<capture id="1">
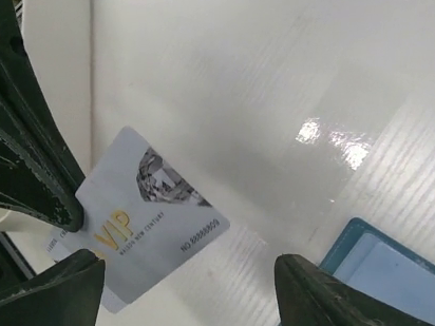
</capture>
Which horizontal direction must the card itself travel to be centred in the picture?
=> right
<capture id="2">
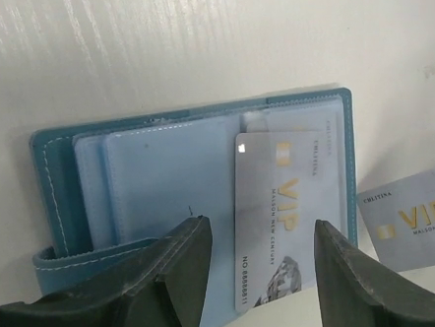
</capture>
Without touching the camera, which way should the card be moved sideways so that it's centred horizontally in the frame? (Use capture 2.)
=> left
